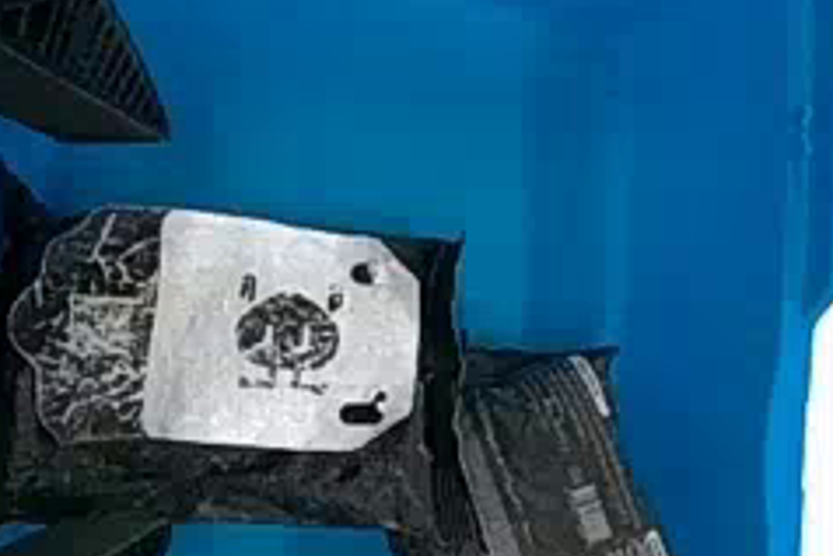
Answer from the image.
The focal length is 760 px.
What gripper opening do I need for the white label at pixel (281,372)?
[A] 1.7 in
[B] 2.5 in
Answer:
[B]
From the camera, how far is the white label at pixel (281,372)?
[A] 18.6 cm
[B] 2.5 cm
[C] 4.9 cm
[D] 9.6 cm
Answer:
[A]
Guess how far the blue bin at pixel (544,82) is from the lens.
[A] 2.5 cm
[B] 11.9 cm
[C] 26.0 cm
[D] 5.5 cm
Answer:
[C]
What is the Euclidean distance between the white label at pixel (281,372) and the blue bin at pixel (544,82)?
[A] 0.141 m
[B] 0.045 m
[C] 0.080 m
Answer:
[A]
